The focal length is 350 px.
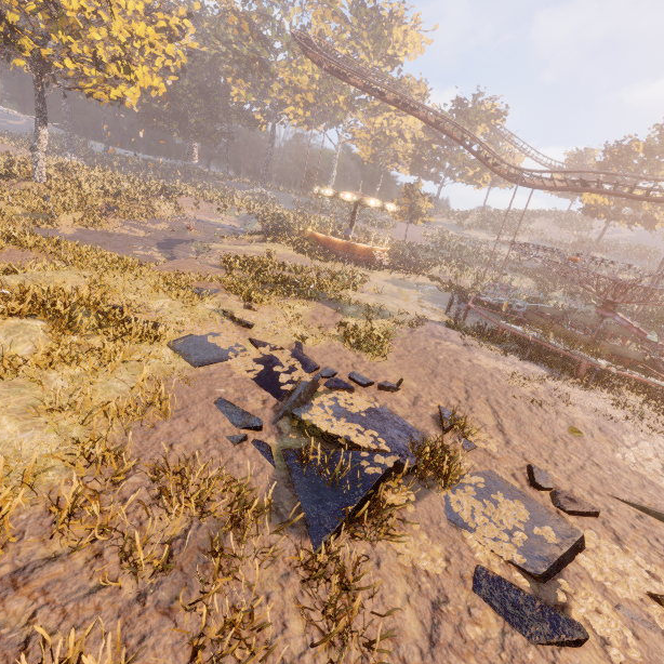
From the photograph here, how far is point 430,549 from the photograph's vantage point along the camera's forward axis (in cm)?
459

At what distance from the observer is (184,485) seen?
450cm

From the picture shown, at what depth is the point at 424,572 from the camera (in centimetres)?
432

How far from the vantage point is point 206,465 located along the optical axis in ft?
16.0

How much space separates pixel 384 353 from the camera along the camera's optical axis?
10.8m

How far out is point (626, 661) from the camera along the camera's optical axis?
3.85 m

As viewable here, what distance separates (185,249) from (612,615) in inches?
866

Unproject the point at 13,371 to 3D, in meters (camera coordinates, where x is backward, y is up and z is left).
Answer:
(-6.22, -0.70, 5.66)

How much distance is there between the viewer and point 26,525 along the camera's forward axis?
384 centimetres

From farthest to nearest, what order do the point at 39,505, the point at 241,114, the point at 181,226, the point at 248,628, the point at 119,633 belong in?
the point at 241,114
the point at 181,226
the point at 39,505
the point at 248,628
the point at 119,633

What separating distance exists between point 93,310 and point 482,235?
6002 centimetres

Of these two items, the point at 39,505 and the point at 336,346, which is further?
the point at 336,346

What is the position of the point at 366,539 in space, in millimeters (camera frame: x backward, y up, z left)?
(-4357, -2589, -428)

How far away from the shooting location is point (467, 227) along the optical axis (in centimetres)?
5902

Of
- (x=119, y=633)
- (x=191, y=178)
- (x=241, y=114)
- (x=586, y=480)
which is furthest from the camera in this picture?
(x=241, y=114)

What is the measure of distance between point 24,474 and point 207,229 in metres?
29.0

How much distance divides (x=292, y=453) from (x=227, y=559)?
1845mm

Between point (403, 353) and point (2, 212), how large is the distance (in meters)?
20.6

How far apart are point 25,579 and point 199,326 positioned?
6.86m

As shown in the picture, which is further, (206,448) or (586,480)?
(586,480)

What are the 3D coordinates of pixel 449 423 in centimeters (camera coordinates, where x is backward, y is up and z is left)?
(-745, -197, -253)

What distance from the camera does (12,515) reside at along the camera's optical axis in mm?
3903

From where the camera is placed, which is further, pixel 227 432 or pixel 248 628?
pixel 227 432
